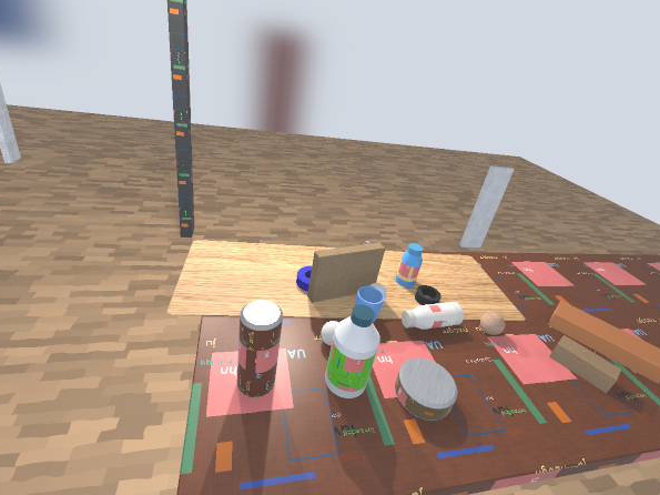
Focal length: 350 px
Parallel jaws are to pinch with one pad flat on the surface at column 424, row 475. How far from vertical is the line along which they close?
0 degrees.
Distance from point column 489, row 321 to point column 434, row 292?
11.8 cm.
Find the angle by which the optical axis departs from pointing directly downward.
59 degrees.
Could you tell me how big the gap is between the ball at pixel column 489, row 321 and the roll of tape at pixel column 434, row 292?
8.2 cm.
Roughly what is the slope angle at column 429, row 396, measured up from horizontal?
2 degrees.
